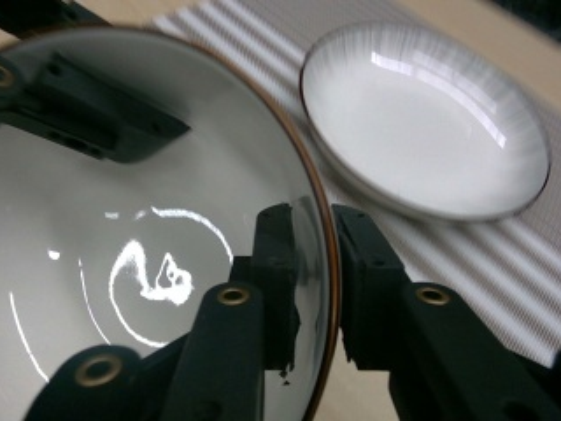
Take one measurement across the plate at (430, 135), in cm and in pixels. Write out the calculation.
Actual size: about 17.5 cm
Edge pixels: (305, 65), (543, 184)
Apparent size = sqrt((543 - 305)^2 + (184 - 65)^2) = 266 px
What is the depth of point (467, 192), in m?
0.258
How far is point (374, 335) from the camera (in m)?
0.072
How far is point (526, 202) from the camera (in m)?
0.229
